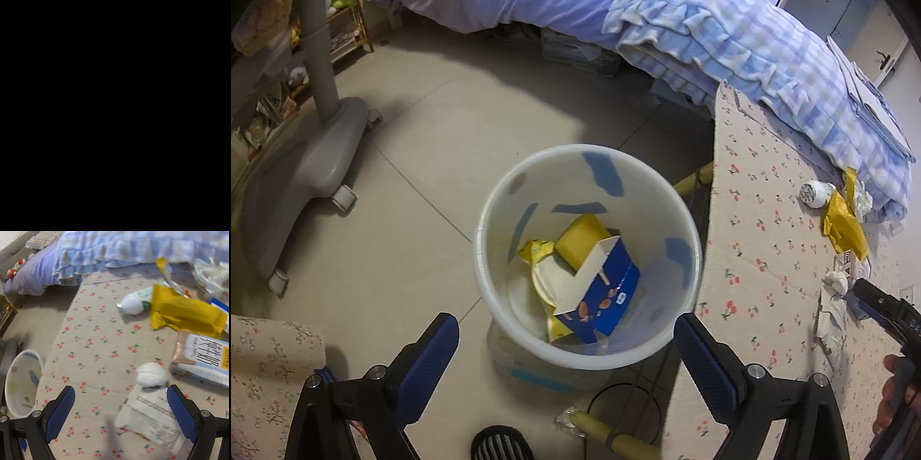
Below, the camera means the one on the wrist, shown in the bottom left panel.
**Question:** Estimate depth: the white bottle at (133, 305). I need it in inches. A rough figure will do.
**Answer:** 8

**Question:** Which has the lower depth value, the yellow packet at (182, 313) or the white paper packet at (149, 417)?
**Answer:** white paper packet

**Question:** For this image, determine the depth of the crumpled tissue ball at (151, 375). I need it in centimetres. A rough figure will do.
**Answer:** 14

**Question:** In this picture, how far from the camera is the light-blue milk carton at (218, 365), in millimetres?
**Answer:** 118

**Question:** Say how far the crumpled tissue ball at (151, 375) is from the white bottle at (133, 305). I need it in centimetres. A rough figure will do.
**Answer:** 12

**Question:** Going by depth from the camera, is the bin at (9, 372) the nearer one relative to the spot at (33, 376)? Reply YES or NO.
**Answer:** YES.

